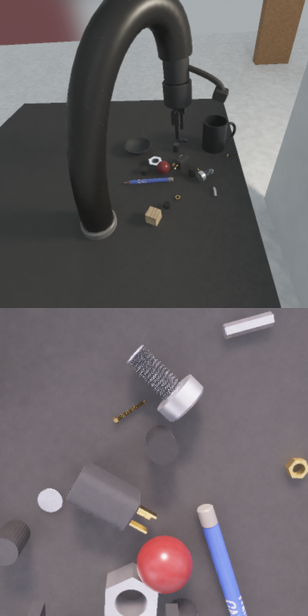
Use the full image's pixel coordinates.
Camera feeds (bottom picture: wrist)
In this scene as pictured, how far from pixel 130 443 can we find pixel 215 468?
64 millimetres

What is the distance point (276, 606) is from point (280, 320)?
21.9cm

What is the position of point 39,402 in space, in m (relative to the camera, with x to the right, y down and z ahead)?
(-0.078, -0.040, 0.243)

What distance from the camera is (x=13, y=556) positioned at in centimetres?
24.2

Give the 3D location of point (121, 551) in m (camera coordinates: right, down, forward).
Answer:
(-0.025, 0.069, 0.277)

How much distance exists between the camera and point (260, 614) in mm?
299

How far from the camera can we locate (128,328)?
23.3cm

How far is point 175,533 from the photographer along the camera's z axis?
27.5 cm

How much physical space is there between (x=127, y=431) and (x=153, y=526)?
75 millimetres

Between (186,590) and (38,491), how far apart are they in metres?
0.140

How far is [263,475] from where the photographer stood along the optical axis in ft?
0.872

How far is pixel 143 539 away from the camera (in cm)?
27.5

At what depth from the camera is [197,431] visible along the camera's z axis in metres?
0.254

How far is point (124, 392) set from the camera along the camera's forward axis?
0.244 metres
